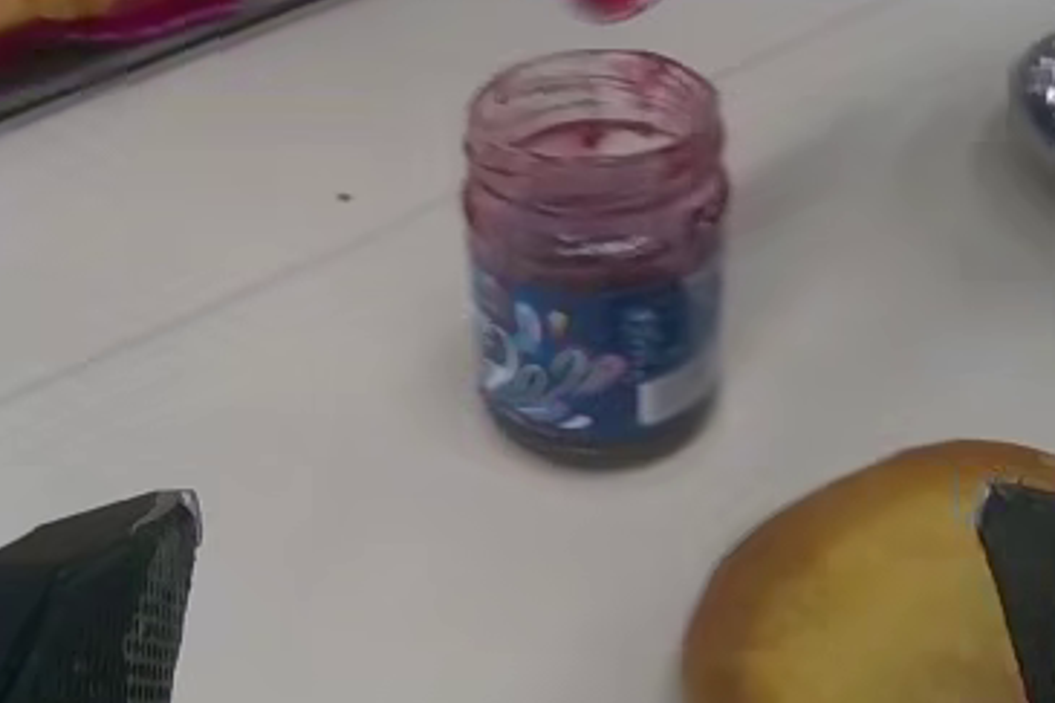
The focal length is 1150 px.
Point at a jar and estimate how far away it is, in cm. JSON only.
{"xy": [596, 180], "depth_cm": 21.1}
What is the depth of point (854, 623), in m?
0.20
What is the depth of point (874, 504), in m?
0.22
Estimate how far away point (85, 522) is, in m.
0.09
